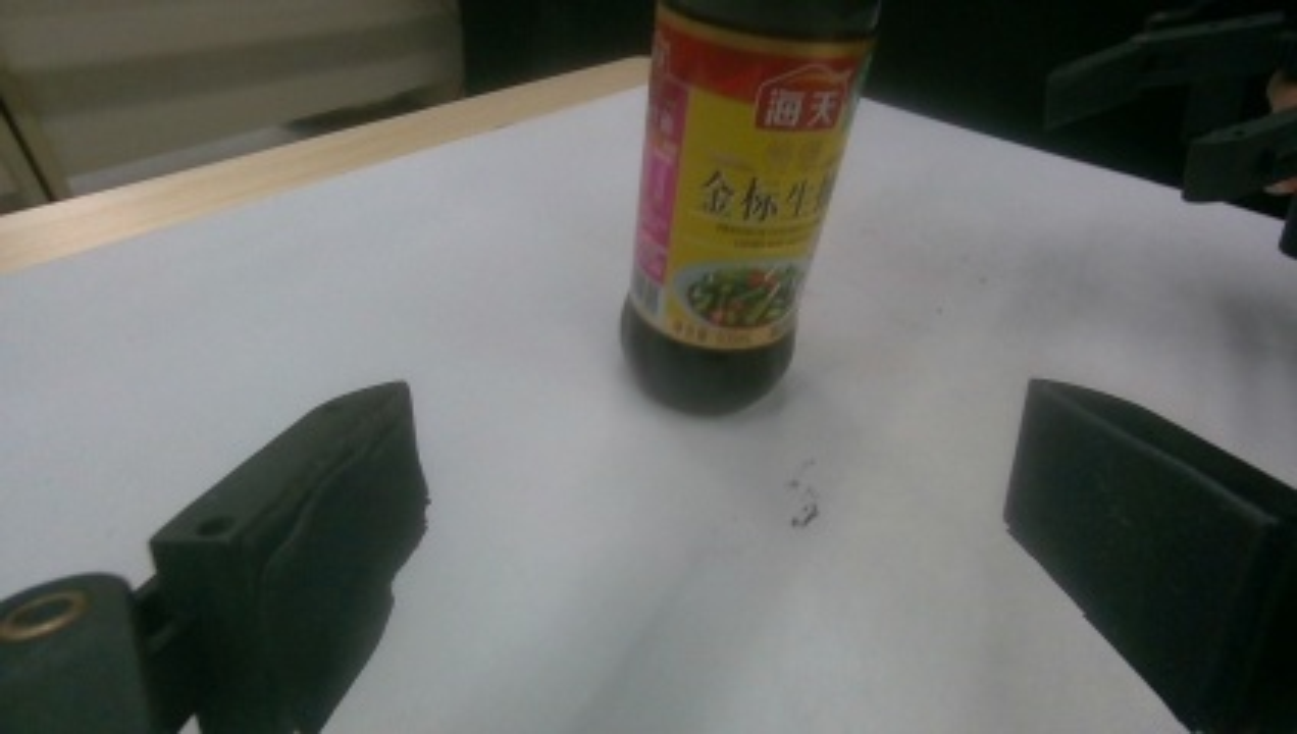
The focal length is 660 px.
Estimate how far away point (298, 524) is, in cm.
6.4
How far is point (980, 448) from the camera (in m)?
0.248
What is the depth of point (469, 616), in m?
0.176
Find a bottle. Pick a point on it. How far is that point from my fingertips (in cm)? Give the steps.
Where the fingertips would meet: pixel (709, 405), depth ~ 11.2 cm
Bottle: pixel (741, 200), depth ~ 18.6 cm
Ahead = object depth - fingertip depth = 18.6 - 11.2 = 7.4 cm
Right of the fingertips ~ 1.6 cm
Down from the fingertips ~ -5.3 cm
Straight-line distance = sqrt(ahead**2 + right**2 + down**2) = sqrt(7.4**2 + 1.6**2 + (-5.3)**2) = 9.2 cm
